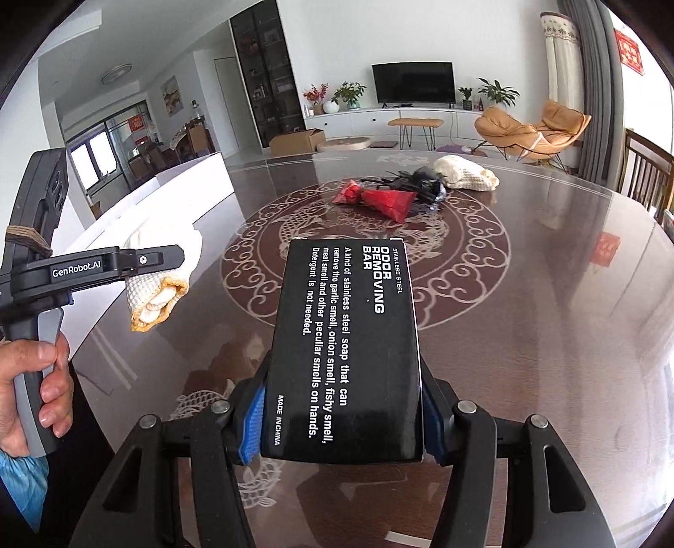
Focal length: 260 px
What's the camera's distance to the black box at (346,337)? (Unit: metres) A rough figure will do. Answer in a sentence.

In camera coordinates, the black box at (346,337) has a depth of 0.10 m.

Of pixel (203,89) and pixel (329,218), which has the smaller depth? Answer in a sentence.

Between pixel (203,89) and pixel (329,218), the lens is nearest to pixel (329,218).

how far is it the black box at (346,337) to pixel (203,89)
(Unit: metres) A rough figure will do. Answer in a sentence.

The direct distance between the black box at (346,337) and pixel (203,89) works out to 5.03 m.

What's the depth of pixel (518,273) in this frame? (Unit: metres) A rough figure will do. Answer in a sentence.

Looking through the camera, pixel (518,273) is about 0.21 m away.

Could you estimate how far pixel (210,433) is from the camera? (Unit: metres) A rough figure will do. Answer in a sentence.

Looking through the camera, pixel (210,433) is about 0.06 m away.

